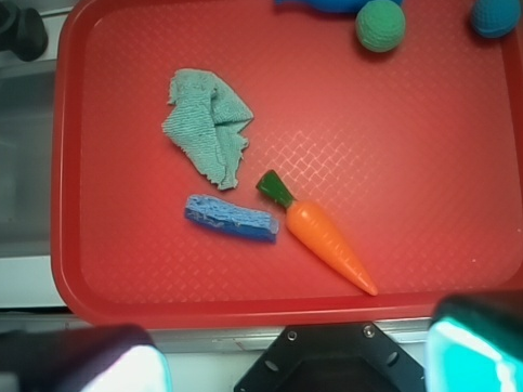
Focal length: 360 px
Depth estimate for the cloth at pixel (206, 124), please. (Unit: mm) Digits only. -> 278
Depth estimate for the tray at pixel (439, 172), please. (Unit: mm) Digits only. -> 292
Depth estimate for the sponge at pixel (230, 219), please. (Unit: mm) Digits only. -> 271
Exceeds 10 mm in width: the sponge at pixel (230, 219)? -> Yes
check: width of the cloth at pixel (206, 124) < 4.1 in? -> Yes
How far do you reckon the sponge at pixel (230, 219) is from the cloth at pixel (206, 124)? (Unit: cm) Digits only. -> 7.8
